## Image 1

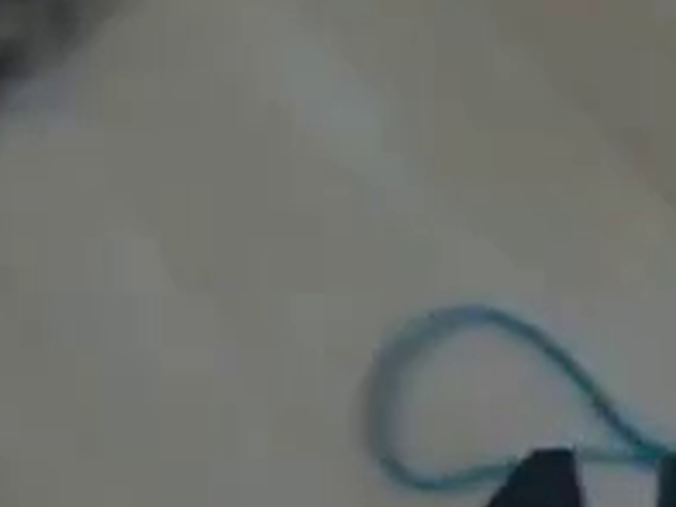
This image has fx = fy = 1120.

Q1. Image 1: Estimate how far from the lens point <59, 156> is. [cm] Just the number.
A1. 27.7

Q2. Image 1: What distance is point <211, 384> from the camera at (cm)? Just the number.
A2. 24.3

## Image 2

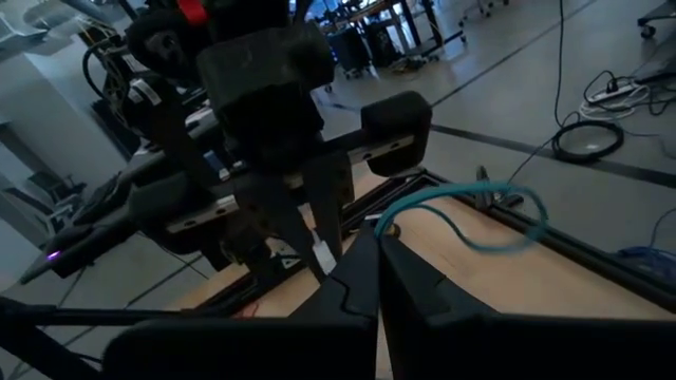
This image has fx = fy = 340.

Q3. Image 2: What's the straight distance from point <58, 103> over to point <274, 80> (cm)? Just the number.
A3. 577.1

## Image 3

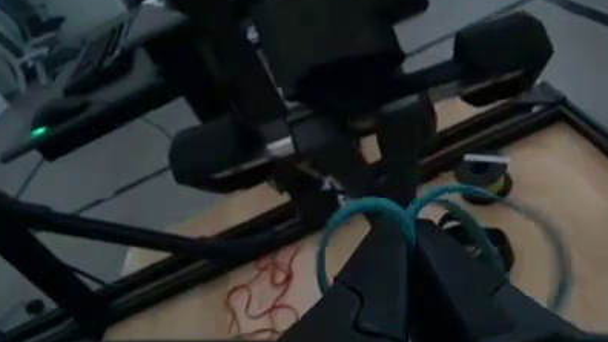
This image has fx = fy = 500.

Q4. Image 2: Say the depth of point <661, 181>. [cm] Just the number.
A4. 131.9

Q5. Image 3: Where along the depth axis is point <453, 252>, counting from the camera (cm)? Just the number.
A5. 8.4

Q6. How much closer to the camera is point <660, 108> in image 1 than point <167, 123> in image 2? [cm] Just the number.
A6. 29.8

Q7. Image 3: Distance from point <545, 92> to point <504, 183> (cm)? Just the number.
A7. 19.0

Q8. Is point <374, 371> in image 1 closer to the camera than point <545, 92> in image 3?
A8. Yes.

